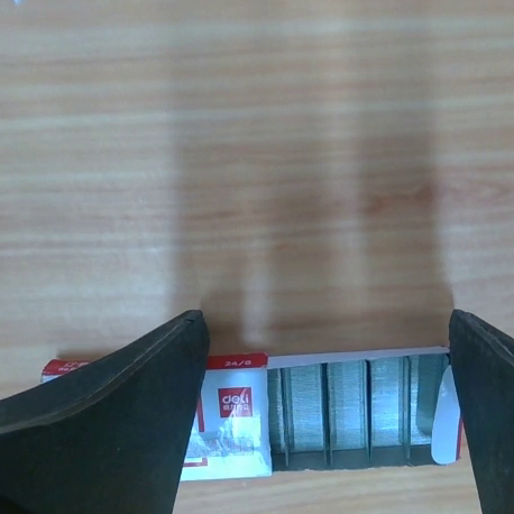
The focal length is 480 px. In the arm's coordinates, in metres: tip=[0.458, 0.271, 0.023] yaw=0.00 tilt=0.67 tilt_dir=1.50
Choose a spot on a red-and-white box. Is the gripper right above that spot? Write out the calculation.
Red-and-white box: pixel (233, 410)
Where the gripper would land: (309, 320)
Error right in the image ≈ -0.024 m
Error up in the image ≈ -0.025 m
Image right, in the arm's axes = (cos(yaw), sin(yaw)) = (cos(0.00), sin(0.00)) = (1.000, 0.000)
Image up, in the arm's axes = (-sin(yaw), cos(yaw)) = (0.000, 1.000)
Move = error right · image right + error up · image up = -0.024 · (1.000, 0.000) + (-0.025) · (0.000, 1.000) = (-0.024, -0.025) m
Goal = tip + move = (0.458, 0.271) + (-0.024, -0.025) = (0.434, 0.246) m
Length of the move = √((-0.024)² + (-0.025)²) = 0.035 m
Lined up (within 0.02 m)? 0.035 ≥ 0.02, so no
